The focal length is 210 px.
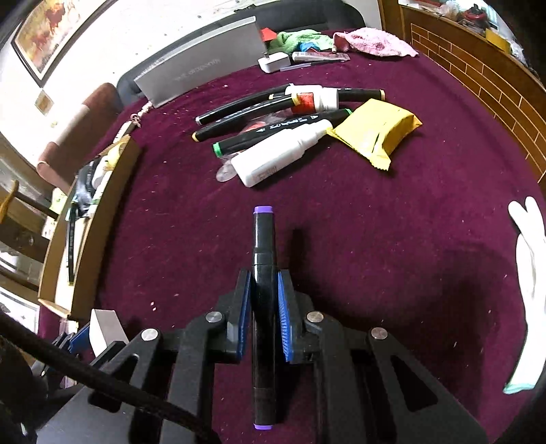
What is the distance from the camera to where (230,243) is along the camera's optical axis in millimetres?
167

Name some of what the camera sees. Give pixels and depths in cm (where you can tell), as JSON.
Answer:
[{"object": "white bottle", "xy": [279, 157], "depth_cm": 16.7}, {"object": "yellow packet", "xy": [372, 132], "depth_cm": 14.6}, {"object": "white glove", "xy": [527, 273]}]

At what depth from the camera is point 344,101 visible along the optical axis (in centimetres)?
20.3

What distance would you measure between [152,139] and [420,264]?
0.408 m

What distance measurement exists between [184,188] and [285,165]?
0.374 ft

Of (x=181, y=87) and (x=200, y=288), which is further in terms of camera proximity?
(x=181, y=87)

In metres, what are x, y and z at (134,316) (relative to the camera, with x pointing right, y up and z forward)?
(-0.125, -0.090, 0.163)

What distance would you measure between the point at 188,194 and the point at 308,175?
12.3 cm

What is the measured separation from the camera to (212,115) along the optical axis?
0.259 metres

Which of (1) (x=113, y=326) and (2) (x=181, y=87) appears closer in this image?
(1) (x=113, y=326)

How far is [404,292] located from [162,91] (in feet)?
1.713

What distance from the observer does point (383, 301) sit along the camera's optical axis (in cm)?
11.1

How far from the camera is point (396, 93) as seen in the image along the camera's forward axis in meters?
0.191

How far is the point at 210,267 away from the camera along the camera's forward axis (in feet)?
0.532

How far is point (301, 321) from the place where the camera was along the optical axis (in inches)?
3.01

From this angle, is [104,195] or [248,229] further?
[104,195]

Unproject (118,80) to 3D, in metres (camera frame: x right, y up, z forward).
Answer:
(-1.242, 1.240, 1.160)

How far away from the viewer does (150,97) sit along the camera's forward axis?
36.3 cm
